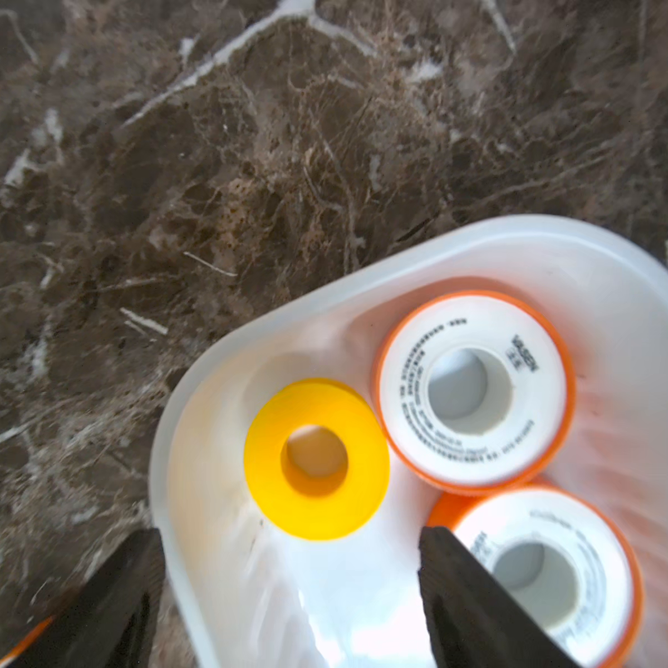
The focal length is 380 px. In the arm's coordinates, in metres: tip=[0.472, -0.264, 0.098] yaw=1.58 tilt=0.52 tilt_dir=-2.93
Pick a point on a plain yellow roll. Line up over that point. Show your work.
Plain yellow roll: at (319, 509)
Where the gripper would land: (306, 466)
Offset right in the picture: about 0.006 m
Offset up in the picture: about -0.013 m
Picture right, in the arm's axes = (cos(yaw), sin(yaw)) = (cos(1.58), sin(1.58)) = (-0.009, 1.000)
Picture up, in the arm's axes = (-sin(yaw), cos(yaw)) = (-1.000, -0.009)
Move = offset right * picture right + offset up * picture up = 0.006 * (-0.009, 1.000) + (-0.013) * (-1.000, -0.009) = (0.013, 0.006) m
Target = tip + move = (0.472, -0.264) + (0.013, 0.006) = (0.485, -0.258) m
Length of the move = sqrt(0.013^2 + 0.006^2) = 0.014 m
Lined up before the move (within 0.02 m)? 0.014 < 0.02, so yes
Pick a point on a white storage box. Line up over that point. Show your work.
White storage box: at (661, 457)
Where the gripper would land: (306, 466)
Offset right in the picture: about 0.113 m
Offset up in the picture: about 0.014 m
Picture right, in the arm's axes = (cos(yaw), sin(yaw)) = (cos(1.58), sin(1.58)) = (-0.009, 1.000)
Picture up, in the arm's axes = (-sin(yaw), cos(yaw)) = (-1.000, -0.009)
Move = offset right * picture right + offset up * picture up = 0.113 * (-0.009, 1.000) + 0.014 * (-1.000, -0.009) = (-0.015, 0.113) m
Target = tip + move = (0.472, -0.264) + (-0.015, 0.113) = (0.457, -0.151) m
Length of the move = sqrt((-0.015)^2 + 0.113^2) = 0.114 m
Lined up before the move (within 0.02 m)? 0.114 >= 0.02, so no
